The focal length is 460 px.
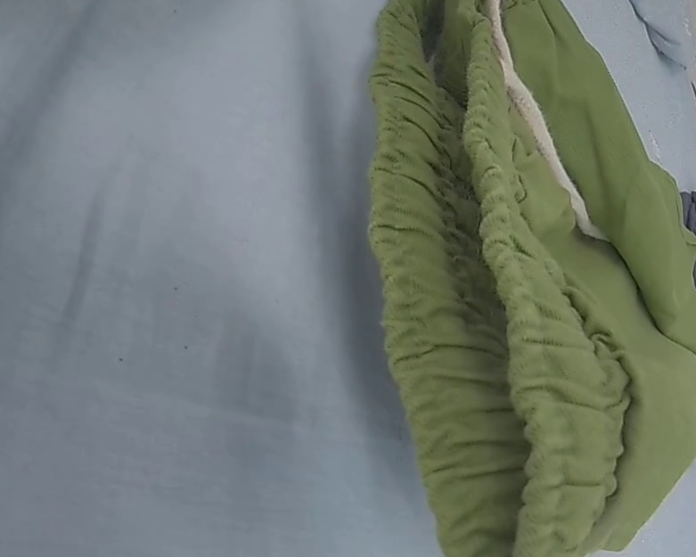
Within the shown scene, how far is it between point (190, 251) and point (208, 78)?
0.156ft

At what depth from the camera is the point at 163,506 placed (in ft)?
0.306

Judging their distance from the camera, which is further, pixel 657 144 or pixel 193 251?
pixel 657 144

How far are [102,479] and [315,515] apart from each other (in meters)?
0.054

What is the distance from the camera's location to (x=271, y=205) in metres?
0.129

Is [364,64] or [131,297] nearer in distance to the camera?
[131,297]

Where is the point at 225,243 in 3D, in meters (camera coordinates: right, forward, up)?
(-0.031, 0.119, 0.009)

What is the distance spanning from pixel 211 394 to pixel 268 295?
2.9 centimetres

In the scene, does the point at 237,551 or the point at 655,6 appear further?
the point at 655,6

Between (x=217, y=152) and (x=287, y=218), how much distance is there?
1.00 inches

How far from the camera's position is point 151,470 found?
9.4 cm

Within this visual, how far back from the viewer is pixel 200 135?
120 millimetres

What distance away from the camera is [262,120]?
13.3 cm

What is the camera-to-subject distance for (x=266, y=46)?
137 mm

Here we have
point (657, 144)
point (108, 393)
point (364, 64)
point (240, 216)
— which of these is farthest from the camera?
point (657, 144)

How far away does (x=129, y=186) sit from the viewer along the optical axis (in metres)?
0.106

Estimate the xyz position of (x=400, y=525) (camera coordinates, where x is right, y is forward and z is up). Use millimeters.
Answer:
(13, 130, -75)

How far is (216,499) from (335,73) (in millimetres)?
131

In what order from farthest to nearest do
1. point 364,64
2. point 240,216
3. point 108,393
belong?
point 364,64
point 240,216
point 108,393

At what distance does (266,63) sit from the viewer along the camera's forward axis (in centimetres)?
13.6

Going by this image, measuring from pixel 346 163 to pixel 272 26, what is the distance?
4.9cm

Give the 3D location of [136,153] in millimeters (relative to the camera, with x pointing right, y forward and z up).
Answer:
(-50, 108, 29)

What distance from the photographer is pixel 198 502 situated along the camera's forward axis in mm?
98
